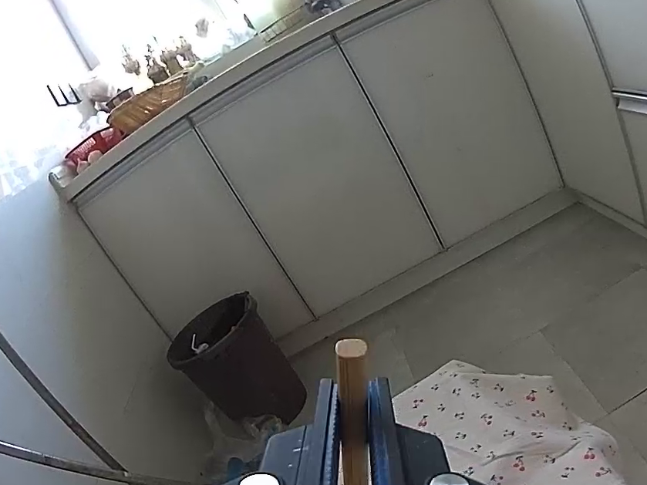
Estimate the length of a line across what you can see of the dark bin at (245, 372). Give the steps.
Real size ≈ 21.3 cm
Opposite edges: (202, 391), (279, 347)
Apparent size = sqrt((279 - 202)^2 + (391 - 347)^2) = 89 px
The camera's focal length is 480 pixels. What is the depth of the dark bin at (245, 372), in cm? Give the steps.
Distance from the camera = focal length * real size / apparent size = 480 * 21.3 / 89 = 114.9 cm
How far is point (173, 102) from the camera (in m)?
1.130
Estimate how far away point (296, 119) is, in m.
1.094
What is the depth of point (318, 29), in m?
1.004
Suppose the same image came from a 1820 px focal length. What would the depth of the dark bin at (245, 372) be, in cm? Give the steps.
Distance from the camera = focal length * real size / apparent size = 1820 * 21.3 / 89 = 435.6 cm
